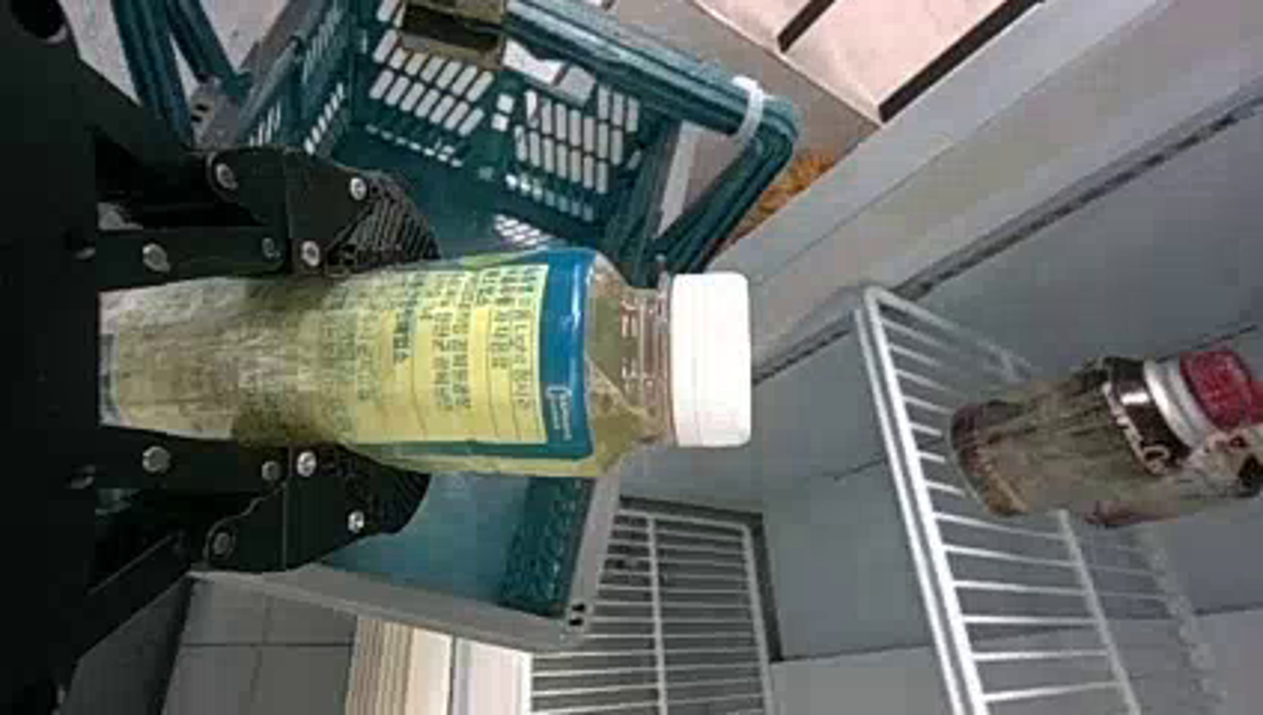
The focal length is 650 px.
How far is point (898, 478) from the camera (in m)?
0.34
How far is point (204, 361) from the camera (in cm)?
14.9
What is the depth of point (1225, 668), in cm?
46.9
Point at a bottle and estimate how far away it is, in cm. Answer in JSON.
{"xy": [490, 364], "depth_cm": 13.9}
